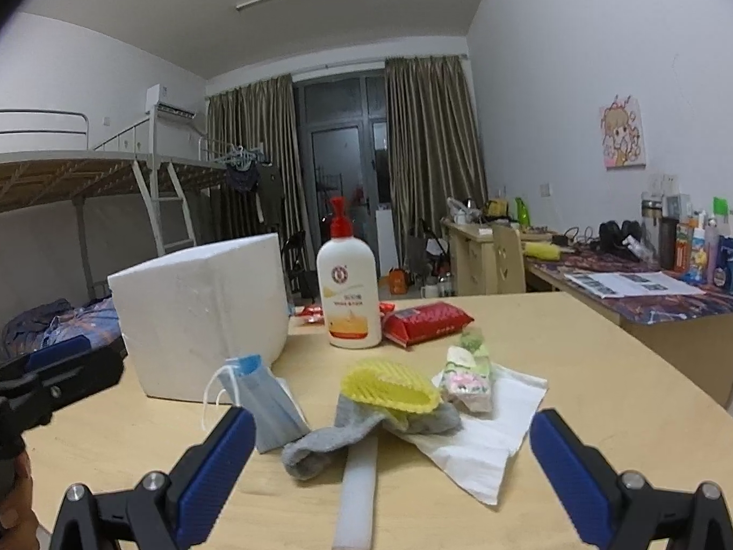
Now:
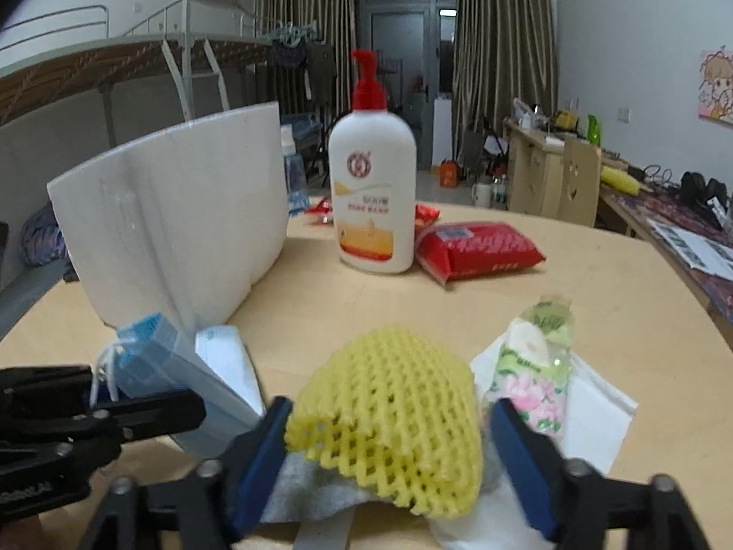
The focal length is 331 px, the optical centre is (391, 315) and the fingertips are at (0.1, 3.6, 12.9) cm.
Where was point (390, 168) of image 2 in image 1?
[361, 274]
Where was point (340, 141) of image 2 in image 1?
[326, 259]
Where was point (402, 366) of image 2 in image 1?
[391, 363]
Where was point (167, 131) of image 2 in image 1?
[225, 250]
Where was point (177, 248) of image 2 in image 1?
[234, 328]
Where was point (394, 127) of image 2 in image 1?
[360, 247]
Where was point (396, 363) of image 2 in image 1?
[388, 362]
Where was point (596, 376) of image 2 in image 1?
[514, 373]
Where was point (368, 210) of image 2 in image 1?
[348, 304]
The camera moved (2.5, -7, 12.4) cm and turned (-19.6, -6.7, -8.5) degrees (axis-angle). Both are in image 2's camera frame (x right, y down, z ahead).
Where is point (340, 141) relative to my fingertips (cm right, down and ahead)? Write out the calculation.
Same point in image 1: (326, 259)
Lens distortion: too large to triangulate
Estimated depth ≈ 23.8 cm
Right of the camera ≈ -4.1 cm
Down from the camera ≈ -14.0 cm
From the fingertips = (right, down, depth) − fingertips = (-4.1, -14.0, 23.8) − (0.1, 3.6, 12.9) = (-4.2, -17.6, 10.9) cm
Between the fingers? no
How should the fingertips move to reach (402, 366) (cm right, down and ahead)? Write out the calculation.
Same point in image 1: (391, 363)
Lens distortion: small
Corrected for the turn = (391, 363) rotated by (19.6, 6.7, 8.5) degrees = (432, 251)
Parallax in y = 251 − 366 = -115 px
Pixels from centre = 251 − 315 = -64 px
Depth = (focal length × move down − pixels from centre × move ahead) ÷ parallax = (331 × (-7) − (-64) × 12.4) ÷ (-115) = (-2317 − (-793.6)) ÷ (-115) = -1523.4 ÷ (-115) = 13.2 cm
Right of the camera = (x − centre x) × depth ÷ focal length = (402 − 391) × 13.2 ÷ 331 = 0.4 cm
Down from the camera = (y − centre y) × depth ÷ focal length = (366 − 315) × 13.2 ÷ 331 = 2.0 cm
From the fingertips = (right, down, depth) − fingertips = (0.4, 2.0, 13.2) − (0.1, 3.6, 12.9) = (0.3, -1.6, 0.3) cm
Between the fingers? maybe
